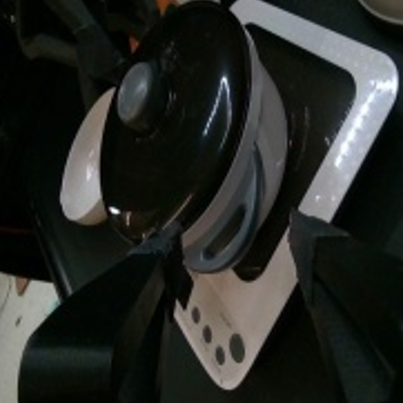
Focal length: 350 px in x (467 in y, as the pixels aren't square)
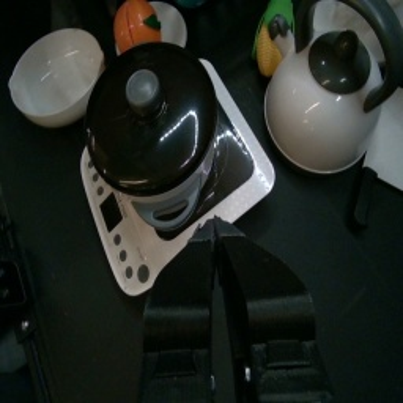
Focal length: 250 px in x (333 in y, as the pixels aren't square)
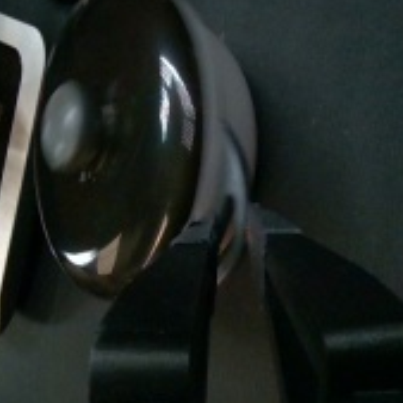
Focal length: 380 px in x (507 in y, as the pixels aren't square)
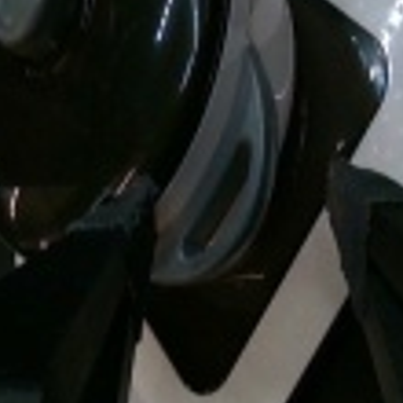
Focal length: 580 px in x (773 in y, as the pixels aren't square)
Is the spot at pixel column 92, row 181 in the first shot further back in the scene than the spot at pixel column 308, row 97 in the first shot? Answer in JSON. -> {"result": true}
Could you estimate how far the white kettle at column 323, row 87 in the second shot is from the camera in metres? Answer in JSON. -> {"result_m": 0.243}
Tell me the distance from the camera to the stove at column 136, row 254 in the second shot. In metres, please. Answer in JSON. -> {"result_m": 0.250}
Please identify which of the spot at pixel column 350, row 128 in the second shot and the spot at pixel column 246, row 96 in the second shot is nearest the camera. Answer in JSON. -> {"result": "spot at pixel column 350, row 128 in the second shot"}
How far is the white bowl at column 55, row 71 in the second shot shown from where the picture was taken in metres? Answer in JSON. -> {"result_m": 0.355}
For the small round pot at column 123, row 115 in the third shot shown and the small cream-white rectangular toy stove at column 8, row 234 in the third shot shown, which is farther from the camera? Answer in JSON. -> {"result": "small cream-white rectangular toy stove"}
